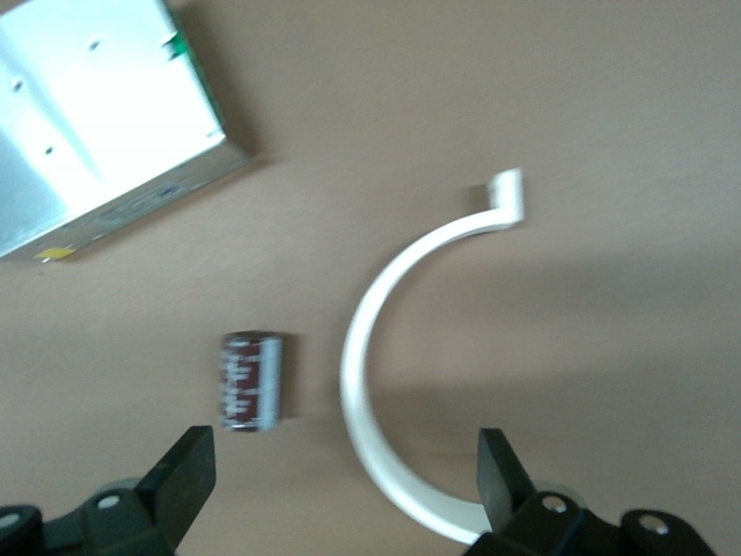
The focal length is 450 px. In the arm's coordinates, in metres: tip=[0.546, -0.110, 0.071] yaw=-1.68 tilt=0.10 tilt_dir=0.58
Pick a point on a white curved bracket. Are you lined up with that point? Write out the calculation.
White curved bracket: at (357, 383)
Where the gripper would land: (360, 409)
Offset right in the image ≈ -0.001 m
Offset up in the image ≈ 0.013 m
Image right, in the arm's axes = (cos(yaw), sin(yaw)) = (cos(-1.68), sin(-1.68)) = (-0.109, -0.994)
Image up, in the arm's axes = (-sin(yaw), cos(yaw)) = (0.994, -0.109)
Move = offset right · image right + offset up · image up = -0.001 · (-0.109, -0.994) + 0.013 · (0.994, -0.109) = (0.013, 0.000) m
New position = tip + move = (0.546, -0.110) + (0.013, 0.000) = (0.559, -0.110) m
Length of the move = √(0.013² + 0.000²) = 0.013 m
Lined up (within 0.02 m)? 0.013 < 0.02, so yes
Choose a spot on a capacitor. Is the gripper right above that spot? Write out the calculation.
Capacitor: at (251, 380)
Where the gripper would land: (360, 409)
Offset right in the image ≈ -0.053 m
Offset up in the image ≈ 0.015 m
Image right, in the arm's axes = (cos(yaw), sin(yaw)) = (cos(-1.68), sin(-1.68)) = (-0.109, -0.994)
Image up, in the arm's axes = (-sin(yaw), cos(yaw)) = (0.994, -0.109)
Move = offset right · image right + offset up · image up = -0.053 · (-0.109, -0.994) + 0.015 · (0.994, -0.109) = (0.021, 0.051) m
New position = tip + move = (0.546, -0.110) + (0.021, 0.051) = (0.567, -0.059) m
Length of the move = √(0.021² + 0.051²) = 0.055 m
Lined up (within 0.02 m)? 0.055 ≥ 0.02, so no
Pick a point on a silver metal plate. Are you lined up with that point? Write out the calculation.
Silver metal plate: at (94, 129)
Where the gripper would land: (360, 409)
Offset right in the image ≈ -0.121 m
Offset up in the image ≈ 0.136 m
Image right, in the arm's axes = (cos(yaw), sin(yaw)) = (cos(-1.68), sin(-1.68)) = (-0.109, -0.994)
Image up, in the arm's axes = (-sin(yaw), cos(yaw)) = (0.994, -0.109)
Move = offset right · image right + offset up · image up = -0.121 · (-0.109, -0.994) + 0.136 · (0.994, -0.109) = (0.148, 0.105) m
New position = tip + move = (0.546, -0.110) + (0.148, 0.105) = (0.694, -0.005) m
Length of the move = √(0.148² + 0.105²) = 0.181 m
Lined up (within 0.02 m)? 0.181 ≥ 0.02, so no
